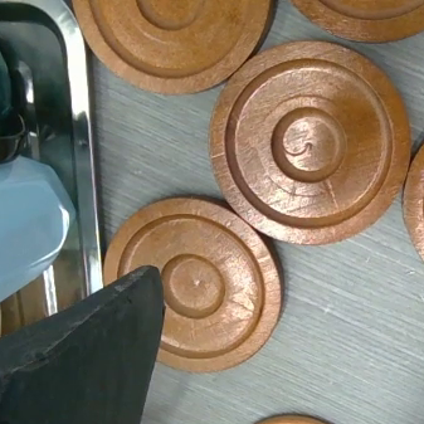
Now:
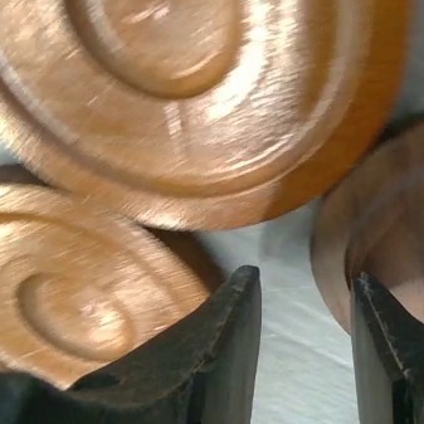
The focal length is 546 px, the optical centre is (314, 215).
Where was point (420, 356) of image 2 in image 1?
on the gripper
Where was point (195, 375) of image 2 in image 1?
on the gripper
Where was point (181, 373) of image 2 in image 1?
on the gripper
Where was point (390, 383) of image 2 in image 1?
on the gripper
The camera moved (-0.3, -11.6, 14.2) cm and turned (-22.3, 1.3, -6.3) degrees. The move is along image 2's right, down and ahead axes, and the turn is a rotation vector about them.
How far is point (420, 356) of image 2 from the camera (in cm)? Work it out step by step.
Same point in image 1: it moves with the camera, so can't triangulate
Depth ≈ 8.5 cm
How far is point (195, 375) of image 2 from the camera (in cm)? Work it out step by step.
Same point in image 1: it moves with the camera, so can't triangulate
Depth ≈ 7.6 cm
